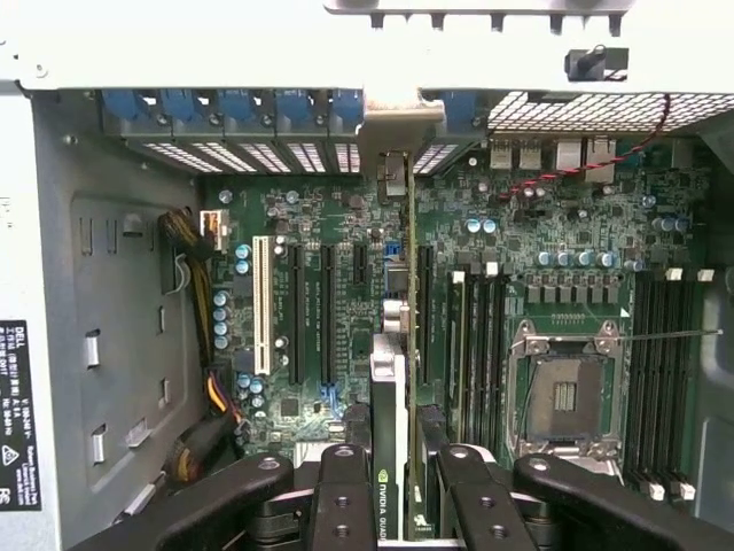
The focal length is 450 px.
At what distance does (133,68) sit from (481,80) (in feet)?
0.34

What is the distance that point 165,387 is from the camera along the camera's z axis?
236mm

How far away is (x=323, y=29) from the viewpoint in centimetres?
13.0

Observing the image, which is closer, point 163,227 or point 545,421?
point 163,227

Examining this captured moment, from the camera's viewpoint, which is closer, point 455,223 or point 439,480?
point 439,480

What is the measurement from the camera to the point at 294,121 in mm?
173

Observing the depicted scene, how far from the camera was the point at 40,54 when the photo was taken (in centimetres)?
13.2

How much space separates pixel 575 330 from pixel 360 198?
164mm

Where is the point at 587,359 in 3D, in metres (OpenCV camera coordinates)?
(0.146, 0.052, 0.296)

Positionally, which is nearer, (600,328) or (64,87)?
(64,87)

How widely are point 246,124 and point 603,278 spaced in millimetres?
241

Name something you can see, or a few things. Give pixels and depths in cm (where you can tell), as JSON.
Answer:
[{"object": "motherboard", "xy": [552, 230], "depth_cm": 29.0}, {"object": "gpu", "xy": [388, 389]}]

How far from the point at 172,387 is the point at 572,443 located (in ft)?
0.84

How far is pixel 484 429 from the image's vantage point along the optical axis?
0.30 metres

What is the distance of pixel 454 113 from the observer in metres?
0.17

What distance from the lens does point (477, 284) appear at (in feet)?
0.94

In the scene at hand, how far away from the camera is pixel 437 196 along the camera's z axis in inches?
11.28

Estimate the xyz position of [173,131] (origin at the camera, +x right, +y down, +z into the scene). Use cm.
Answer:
(-7.4, -5.8, 17.3)
